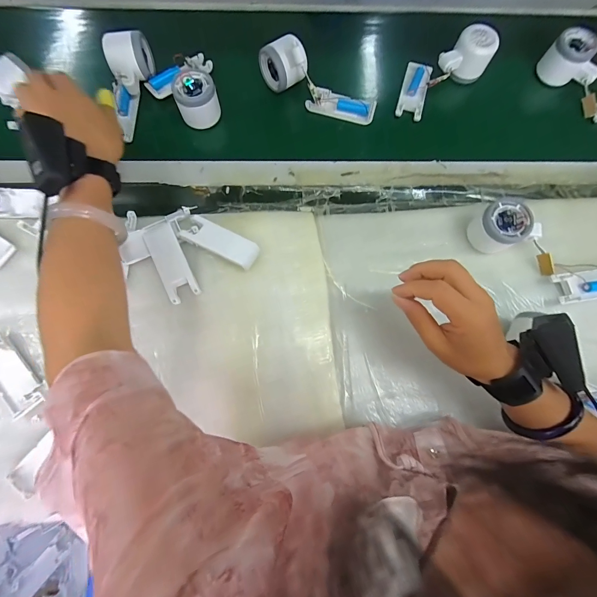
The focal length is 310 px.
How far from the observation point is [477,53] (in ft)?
1.539

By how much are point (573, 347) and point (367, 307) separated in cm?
20.7

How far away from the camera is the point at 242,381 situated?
37.2cm

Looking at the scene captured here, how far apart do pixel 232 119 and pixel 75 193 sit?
14.43 inches

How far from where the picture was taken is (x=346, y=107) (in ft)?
1.552

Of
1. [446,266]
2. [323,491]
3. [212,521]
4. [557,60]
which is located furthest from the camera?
[557,60]

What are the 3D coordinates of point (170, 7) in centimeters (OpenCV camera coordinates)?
(-22.2, -50.5, 53.4)

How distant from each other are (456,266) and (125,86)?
522mm

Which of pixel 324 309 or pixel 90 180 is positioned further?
pixel 324 309

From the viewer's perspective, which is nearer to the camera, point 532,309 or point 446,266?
point 446,266

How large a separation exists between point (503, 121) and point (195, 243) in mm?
604

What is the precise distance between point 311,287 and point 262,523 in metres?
0.284

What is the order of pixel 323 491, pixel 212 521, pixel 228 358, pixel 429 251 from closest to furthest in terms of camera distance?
pixel 212 521 → pixel 323 491 → pixel 228 358 → pixel 429 251

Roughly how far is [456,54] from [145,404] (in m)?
0.625

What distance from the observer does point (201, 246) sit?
0.398 meters

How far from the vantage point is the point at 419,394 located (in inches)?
14.75

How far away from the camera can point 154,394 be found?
0.224 metres

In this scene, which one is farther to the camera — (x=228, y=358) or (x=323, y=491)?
(x=228, y=358)

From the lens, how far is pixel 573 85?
0.490 m

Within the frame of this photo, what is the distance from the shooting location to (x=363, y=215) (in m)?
0.439

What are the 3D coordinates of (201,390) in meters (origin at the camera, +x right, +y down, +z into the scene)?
(-0.115, 0.109, 0.365)

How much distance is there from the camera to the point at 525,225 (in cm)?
38.4

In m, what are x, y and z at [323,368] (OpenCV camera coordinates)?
(0.032, 0.088, 0.384)
